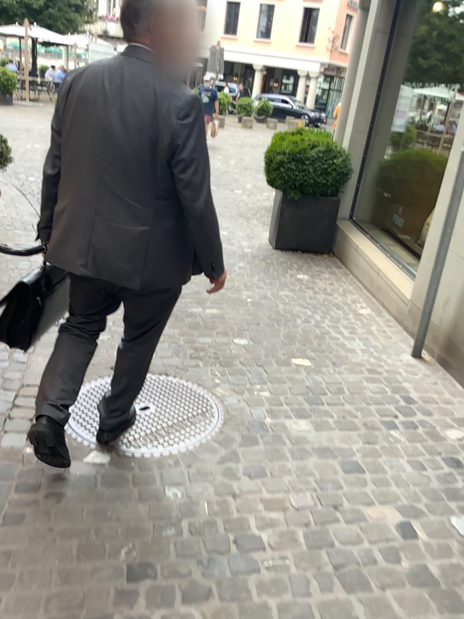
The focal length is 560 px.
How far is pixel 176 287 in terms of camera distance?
76.9 inches

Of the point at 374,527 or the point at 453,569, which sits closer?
the point at 453,569

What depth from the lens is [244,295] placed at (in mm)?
4175

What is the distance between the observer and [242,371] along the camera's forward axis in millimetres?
3010

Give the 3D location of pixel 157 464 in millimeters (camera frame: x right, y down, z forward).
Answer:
(-285, 594, 2157)

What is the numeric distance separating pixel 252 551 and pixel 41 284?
3.84ft

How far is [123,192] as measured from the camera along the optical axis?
1711 millimetres

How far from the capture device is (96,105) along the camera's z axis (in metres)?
1.65

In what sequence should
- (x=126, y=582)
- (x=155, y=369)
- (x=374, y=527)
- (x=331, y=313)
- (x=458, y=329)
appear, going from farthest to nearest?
(x=331, y=313)
(x=458, y=329)
(x=155, y=369)
(x=374, y=527)
(x=126, y=582)

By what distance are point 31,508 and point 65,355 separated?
1.70 feet

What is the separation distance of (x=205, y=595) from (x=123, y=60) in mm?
1575

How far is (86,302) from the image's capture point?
2.01 m

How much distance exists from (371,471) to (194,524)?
0.78 meters

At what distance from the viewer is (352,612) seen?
158cm

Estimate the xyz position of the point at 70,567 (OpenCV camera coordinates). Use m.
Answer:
(-0.47, 0.75, 1.65)

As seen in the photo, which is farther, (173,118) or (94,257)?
(94,257)

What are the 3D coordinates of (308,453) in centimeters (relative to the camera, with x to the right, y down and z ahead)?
(32, 60, 232)

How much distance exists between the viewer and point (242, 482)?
82.6 inches

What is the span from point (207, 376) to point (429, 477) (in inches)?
46.9

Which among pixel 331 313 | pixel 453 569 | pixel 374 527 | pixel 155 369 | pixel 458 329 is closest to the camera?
pixel 453 569

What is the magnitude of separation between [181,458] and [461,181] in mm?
2174

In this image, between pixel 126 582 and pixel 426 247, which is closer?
pixel 126 582

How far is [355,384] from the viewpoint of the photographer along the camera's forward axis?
2.98 meters
